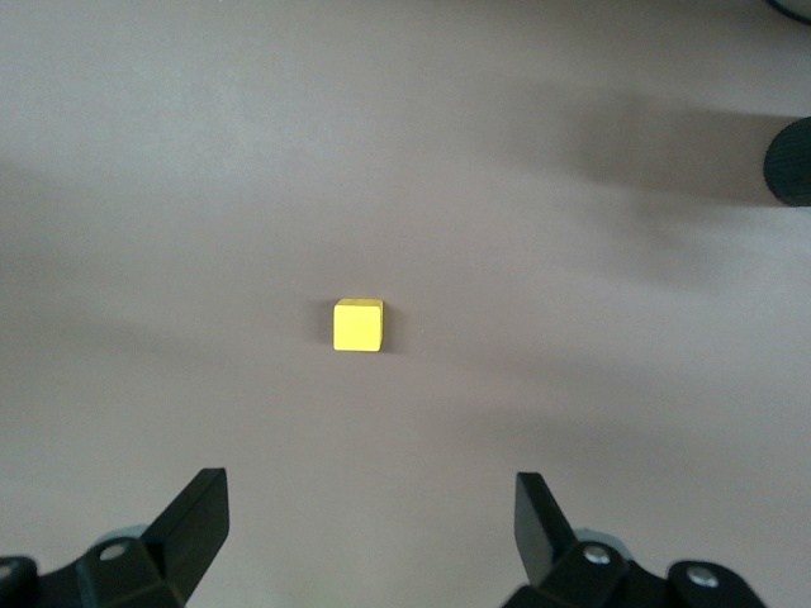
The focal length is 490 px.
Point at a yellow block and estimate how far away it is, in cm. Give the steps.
Pixel: (359, 317)
Edge pixels: (357, 299), (357, 350)
Size in the image = 350 - 299 = 51 px
True size: about 5.5 cm
Depth = focal length * true size / size in the image = 490 * 5.5 / 51 = 52.8 cm
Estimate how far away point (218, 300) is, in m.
0.575
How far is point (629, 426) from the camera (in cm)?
59.2
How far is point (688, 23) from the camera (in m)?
0.512
